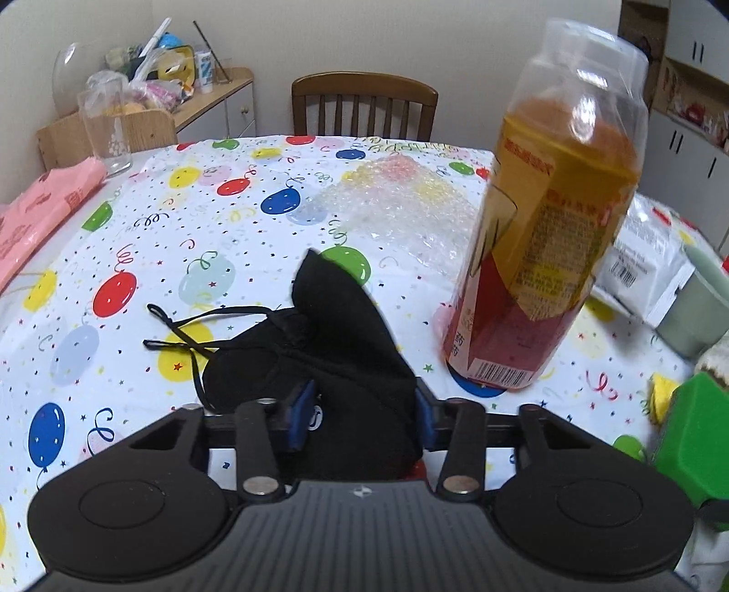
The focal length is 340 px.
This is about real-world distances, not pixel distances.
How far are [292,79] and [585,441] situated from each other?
115.8 centimetres

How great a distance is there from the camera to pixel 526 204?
116 millimetres

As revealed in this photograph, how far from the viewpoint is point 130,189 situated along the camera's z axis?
347 millimetres

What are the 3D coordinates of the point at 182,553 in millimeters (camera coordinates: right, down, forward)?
(-28, 39, 37)

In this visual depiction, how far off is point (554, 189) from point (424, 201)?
233 millimetres

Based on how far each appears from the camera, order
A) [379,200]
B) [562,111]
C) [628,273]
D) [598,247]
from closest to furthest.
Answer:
[562,111], [598,247], [628,273], [379,200]

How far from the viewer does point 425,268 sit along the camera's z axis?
258mm

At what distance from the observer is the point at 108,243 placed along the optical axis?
26.6 cm

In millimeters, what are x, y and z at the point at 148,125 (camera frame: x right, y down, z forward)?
(-357, -299, 433)

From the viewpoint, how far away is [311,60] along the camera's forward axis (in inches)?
34.02

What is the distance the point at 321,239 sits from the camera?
279mm

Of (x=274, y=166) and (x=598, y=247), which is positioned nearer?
(x=598, y=247)

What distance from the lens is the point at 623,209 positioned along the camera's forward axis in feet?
0.337

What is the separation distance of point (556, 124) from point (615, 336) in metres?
0.206

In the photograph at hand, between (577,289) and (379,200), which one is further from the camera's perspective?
(379,200)

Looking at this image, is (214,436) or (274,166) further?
(274,166)

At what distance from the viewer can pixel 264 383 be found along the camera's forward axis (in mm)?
168

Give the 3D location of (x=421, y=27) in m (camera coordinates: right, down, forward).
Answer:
(0.185, -0.857, 0.792)

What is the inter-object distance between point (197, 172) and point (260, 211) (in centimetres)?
14.7

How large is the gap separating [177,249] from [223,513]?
266mm

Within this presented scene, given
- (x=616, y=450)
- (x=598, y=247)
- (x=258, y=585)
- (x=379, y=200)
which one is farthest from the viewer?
(x=379, y=200)

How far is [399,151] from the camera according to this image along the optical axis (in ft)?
1.419

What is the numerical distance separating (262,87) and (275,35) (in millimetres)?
187
